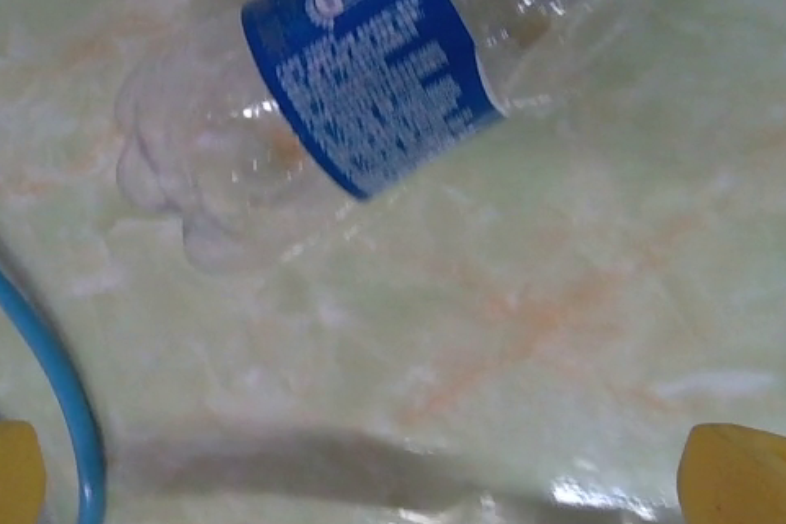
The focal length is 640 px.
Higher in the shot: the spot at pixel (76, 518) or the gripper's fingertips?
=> The gripper's fingertips.
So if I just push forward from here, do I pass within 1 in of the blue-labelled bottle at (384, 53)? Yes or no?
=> No.
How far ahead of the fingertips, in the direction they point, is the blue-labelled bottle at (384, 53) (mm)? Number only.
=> 60
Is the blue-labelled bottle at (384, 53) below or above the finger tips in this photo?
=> Above.
